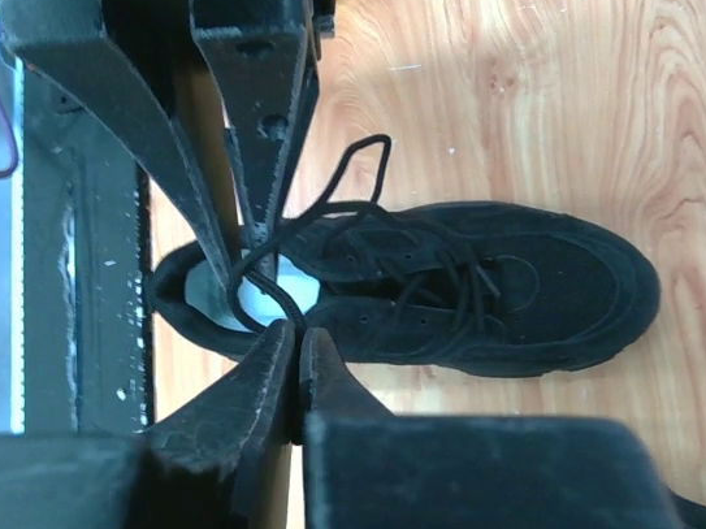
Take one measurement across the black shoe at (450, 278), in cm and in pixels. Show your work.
Physical span ~ 10.3 cm
Opposite edges: (414, 364), (483, 201)
Span in the image = sqrt((483 - 414)**2 + (364 - 201)**2) = 177 px
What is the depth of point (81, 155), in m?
0.473
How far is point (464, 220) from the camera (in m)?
0.309
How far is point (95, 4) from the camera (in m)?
0.104
